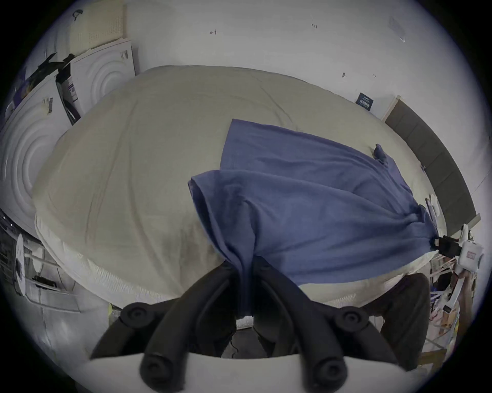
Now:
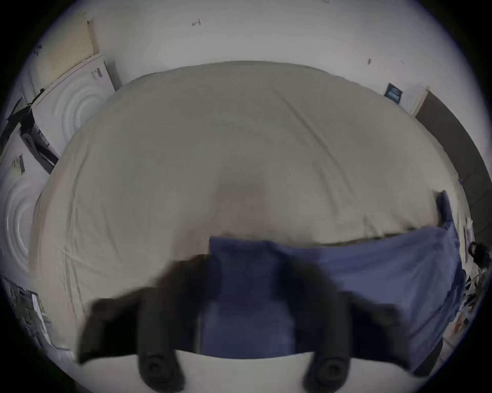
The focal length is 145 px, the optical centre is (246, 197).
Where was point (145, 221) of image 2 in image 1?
[203, 118]
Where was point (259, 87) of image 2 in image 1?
[256, 83]
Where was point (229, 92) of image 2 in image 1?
[239, 84]
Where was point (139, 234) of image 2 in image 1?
[200, 121]
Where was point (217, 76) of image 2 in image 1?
[228, 74]
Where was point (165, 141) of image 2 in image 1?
[208, 98]
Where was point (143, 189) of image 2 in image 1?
[200, 110]
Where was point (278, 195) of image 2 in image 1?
[262, 116]
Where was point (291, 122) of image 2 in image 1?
[272, 99]
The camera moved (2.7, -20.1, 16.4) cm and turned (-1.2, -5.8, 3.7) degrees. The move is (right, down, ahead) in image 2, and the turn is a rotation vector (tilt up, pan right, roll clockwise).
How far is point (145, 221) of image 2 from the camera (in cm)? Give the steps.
In image 1: (203, 118)
Lens distortion: too large to triangulate
Estimated depth ≈ 12.5 cm
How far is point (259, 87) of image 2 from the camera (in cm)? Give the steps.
In image 1: (256, 83)
Lens distortion: too large to triangulate
Estimated depth ≈ 30.2 cm
